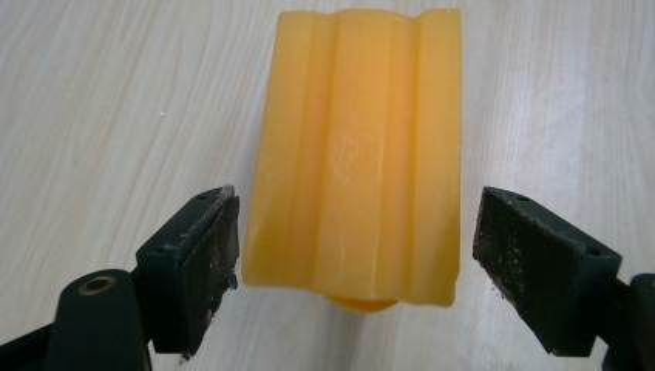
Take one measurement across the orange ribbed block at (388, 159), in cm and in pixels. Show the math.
Physical size ≈ 6.8 cm
Opposite edges: (258, 158), (459, 161)
Apparent size = √((459 − 258)² + (161 − 158)²) = 201 px
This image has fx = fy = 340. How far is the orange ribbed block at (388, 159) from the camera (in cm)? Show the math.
Depth = focal length × physical size ÷ apparent size = 340 × 6.8 ÷ 201 = 11.5 cm
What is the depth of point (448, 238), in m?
0.105
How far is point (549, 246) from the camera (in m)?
0.071
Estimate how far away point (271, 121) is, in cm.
12.0
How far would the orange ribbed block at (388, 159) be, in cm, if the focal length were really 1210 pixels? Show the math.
Depth = focal length × physical size ÷ apparent size = 1210 × 6.8 ÷ 201 = 40.9 cm
